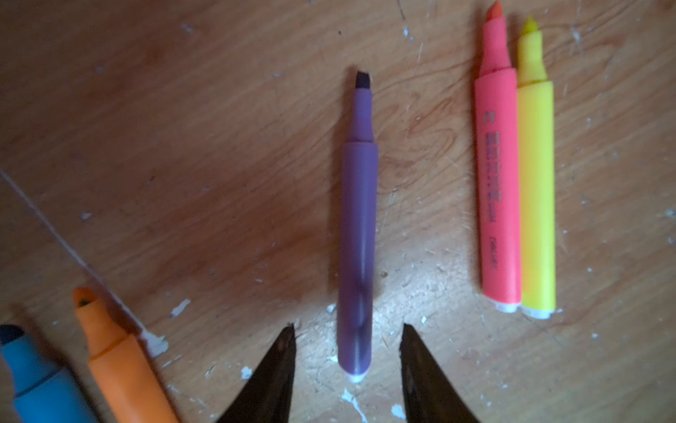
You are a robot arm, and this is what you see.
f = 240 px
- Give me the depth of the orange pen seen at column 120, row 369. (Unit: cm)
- Close to 10 centimetres.
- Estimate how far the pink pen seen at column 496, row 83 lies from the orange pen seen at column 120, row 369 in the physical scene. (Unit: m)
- roughly 0.19 metres
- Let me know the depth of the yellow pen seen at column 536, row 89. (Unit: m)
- Estimated at 0.10 metres.
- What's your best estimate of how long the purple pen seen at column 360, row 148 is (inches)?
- close to 5 inches
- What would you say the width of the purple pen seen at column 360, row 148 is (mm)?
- Just about 14 millimetres.
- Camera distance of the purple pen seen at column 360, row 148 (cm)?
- Its depth is about 9 centimetres.
